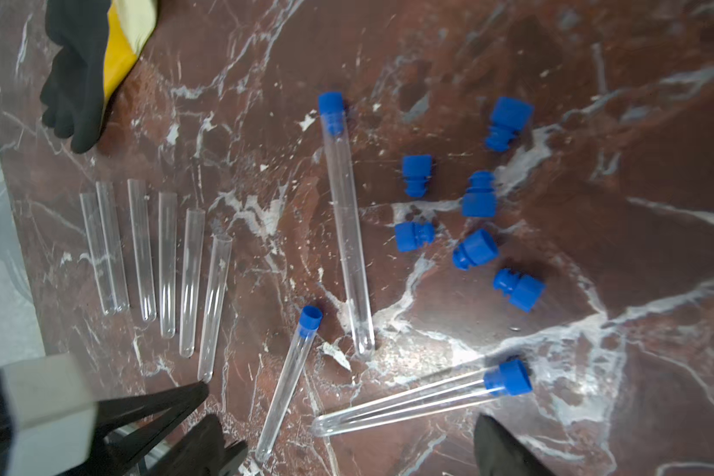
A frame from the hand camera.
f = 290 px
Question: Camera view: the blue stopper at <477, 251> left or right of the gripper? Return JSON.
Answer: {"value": "right"}

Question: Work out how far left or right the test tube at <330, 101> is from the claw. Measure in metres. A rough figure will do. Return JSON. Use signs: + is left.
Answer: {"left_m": 0.01}

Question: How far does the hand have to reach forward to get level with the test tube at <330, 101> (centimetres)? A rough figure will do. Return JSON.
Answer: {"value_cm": 13}

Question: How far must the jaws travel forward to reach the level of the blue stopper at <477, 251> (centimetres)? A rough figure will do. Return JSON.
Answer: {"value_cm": 7}

